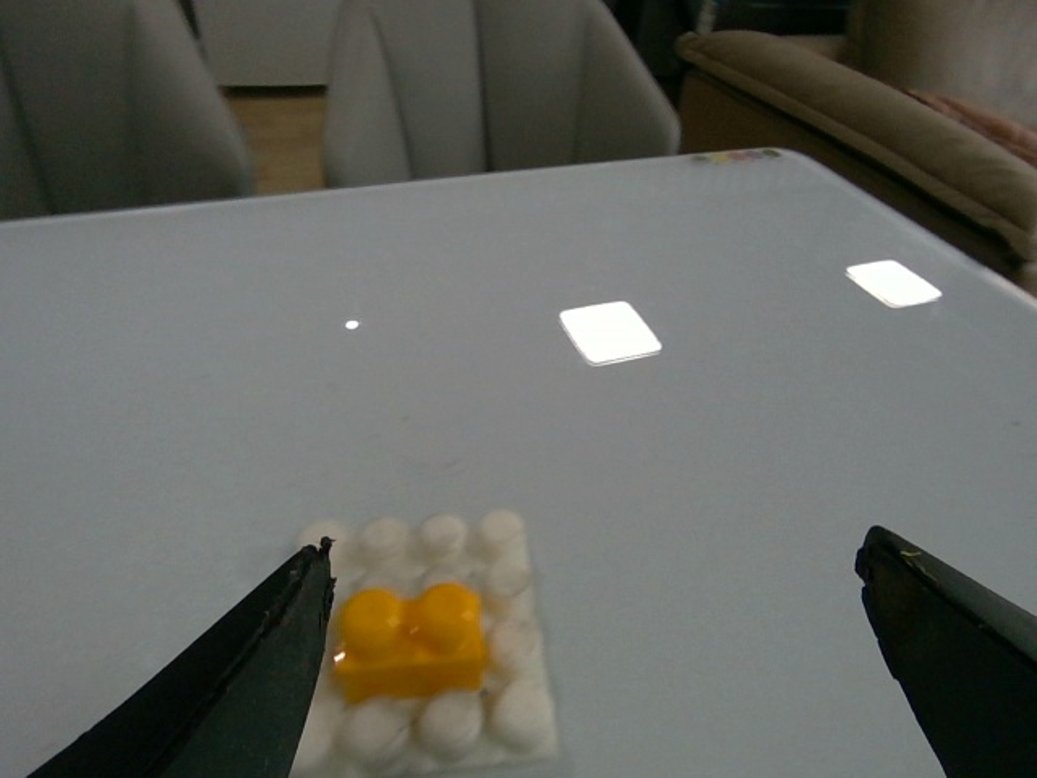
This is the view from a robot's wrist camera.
<question>Measure the width of the yellow block from the image.</question>
<answer>Roughly 3.9 centimetres.</answer>
<question>Actual length of the yellow block, please.</question>
<answer>Roughly 5.8 centimetres.</answer>
